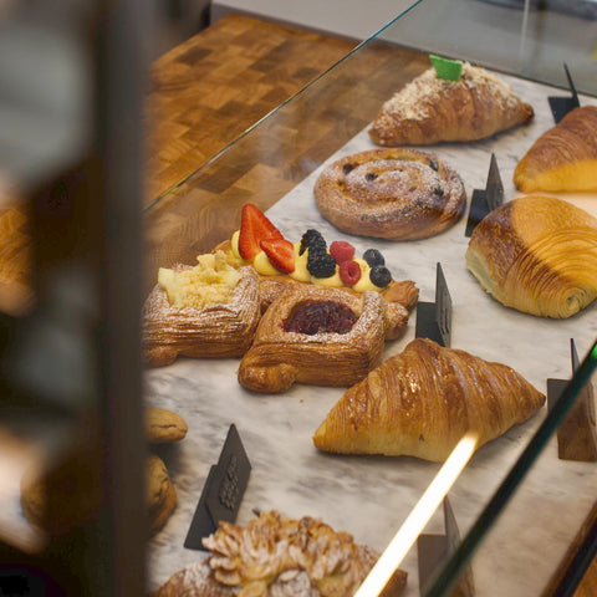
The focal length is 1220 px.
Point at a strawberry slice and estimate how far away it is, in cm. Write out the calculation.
Location: (254, 230)
Opposite edges: (250, 259), (258, 208)
Size in the image = sqrt((258 - 250)^2 + (259 - 208)^2) = 52 px
Physical size ≈ 4.0 cm
Distance from the camera = focal length * physical size / size in the image = 1220 * 4.0 / 52 = 93.8 cm
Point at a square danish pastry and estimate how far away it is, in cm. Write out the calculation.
Location: (320, 338)
Opposite edges: (240, 365), (407, 310)
Size in the image = sqrt((407 - 240)^2 + (365 - 310)^2) = 176 px
Physical size ≈ 12.2 cm
Distance from the camera = focal length * physical size / size in the image = 1220 * 12.2 / 176 = 84.6 cm
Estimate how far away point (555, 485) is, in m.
0.777
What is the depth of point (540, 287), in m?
0.903
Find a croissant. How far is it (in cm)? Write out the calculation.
Location: (428, 406)
Opposite edges: (319, 428), (537, 391)
Size in the image = sqrt((537 - 319)^2 + (428 - 391)^2) = 221 px
Physical size ≈ 14.2 cm
Distance from the camera = focal length * physical size / size in the image = 1220 * 14.2 / 221 = 78.4 cm
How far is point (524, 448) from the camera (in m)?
0.723
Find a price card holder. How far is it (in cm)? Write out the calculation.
Location: (220, 491)
Opposite edges: (195, 549), (238, 432)
Size in the image = sqrt((238 - 195)^2 + (549 - 432)^2) = 125 px
Physical size ≈ 7.1 cm
Distance from the camera = focal length * physical size / size in the image = 1220 * 7.1 / 125 = 69.3 cm
